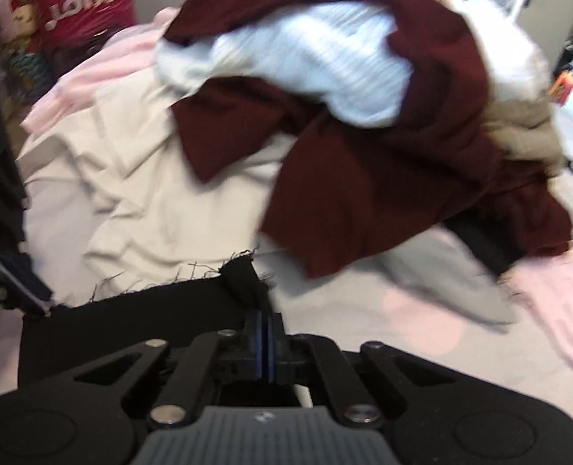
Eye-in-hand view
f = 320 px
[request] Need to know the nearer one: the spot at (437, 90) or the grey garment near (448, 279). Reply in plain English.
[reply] Between the spot at (437, 90) and the grey garment near (448, 279), the one more in the foreground is the spot at (437, 90).
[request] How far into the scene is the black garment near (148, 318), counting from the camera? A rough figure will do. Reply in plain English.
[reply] The depth of the black garment near (148, 318) is 7 in.
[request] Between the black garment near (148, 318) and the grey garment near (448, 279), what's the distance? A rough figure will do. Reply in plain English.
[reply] The distance separating the black garment near (148, 318) and the grey garment near (448, 279) is roughly 8 in.
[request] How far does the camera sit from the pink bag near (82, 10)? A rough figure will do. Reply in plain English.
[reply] The depth of the pink bag near (82, 10) is 31 in.
